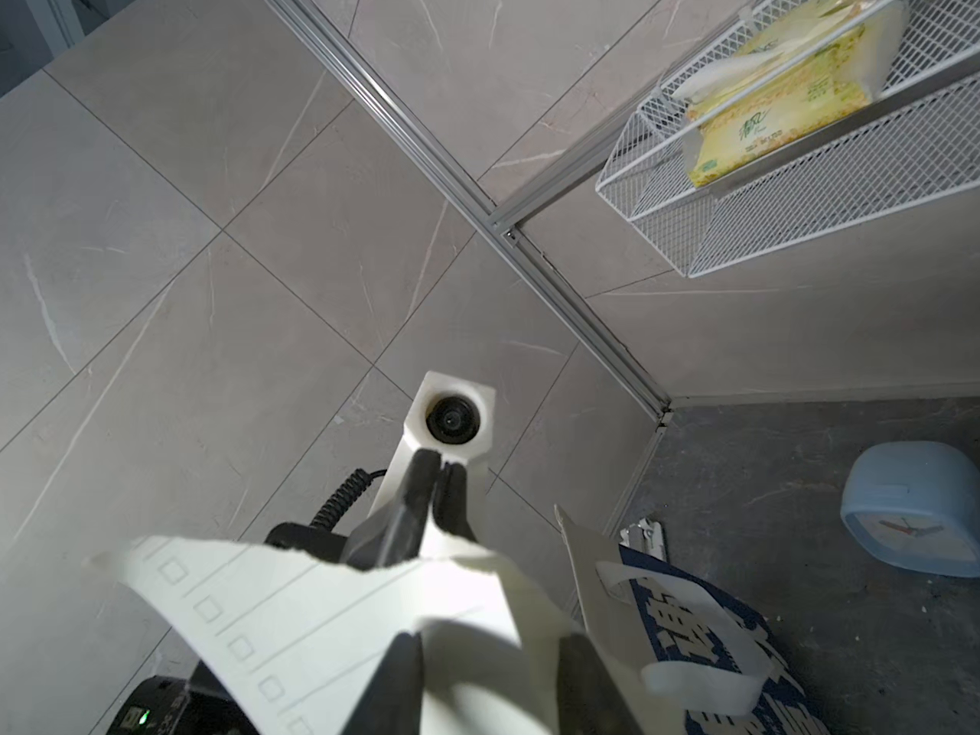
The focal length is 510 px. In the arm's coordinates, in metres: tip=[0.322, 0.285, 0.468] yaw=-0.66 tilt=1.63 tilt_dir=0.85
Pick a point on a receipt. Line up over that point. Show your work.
Receipt: at (297, 618)
Where the gripper would land: (498, 655)
Error right in the image ≈ -0.019 m
Error up in the image ≈ -0.001 m
Image right, in the arm's axes = (cos(yaw), sin(yaw)) = (cos(-0.66), sin(-0.66)) = (0.790, -0.613)
Image up, in the arm's axes = (-sin(yaw), cos(yaw)) = (0.613, 0.790)
Move = error right · image right + error up · image up = -0.019 · (0.790, -0.613) + (-0.001) · (0.613, 0.790) = (-0.016, 0.011) m
Target = tip + move = (0.322, 0.285) + (-0.016, 0.011) = (0.306, 0.296) m
Length of the move = √((-0.016)² + 0.011²) = 0.019 m
Lined up already (within 0.02 m)? 0.019 < 0.02, so yes
